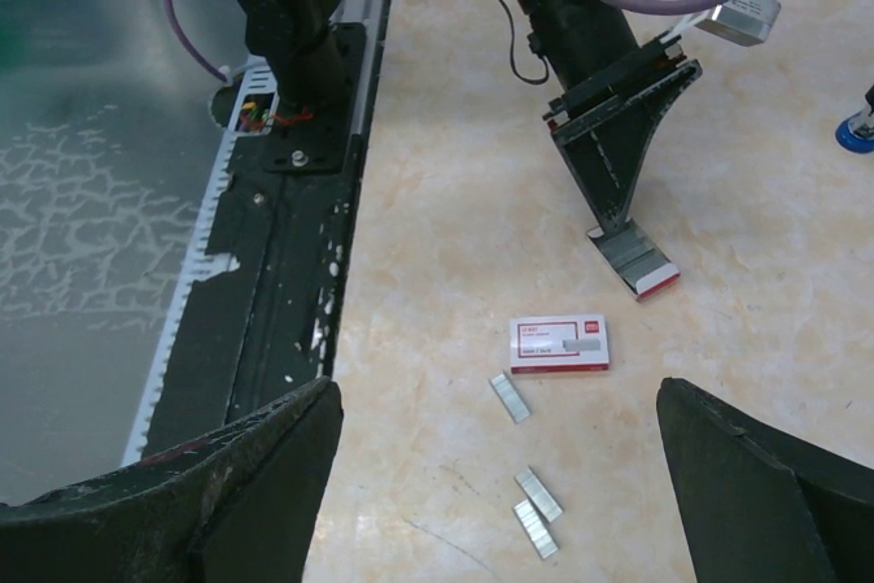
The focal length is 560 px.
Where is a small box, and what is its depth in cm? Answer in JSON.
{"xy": [555, 343], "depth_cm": 39.7}
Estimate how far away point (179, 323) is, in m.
0.42
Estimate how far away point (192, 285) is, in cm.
43.9
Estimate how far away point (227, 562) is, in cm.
9.0
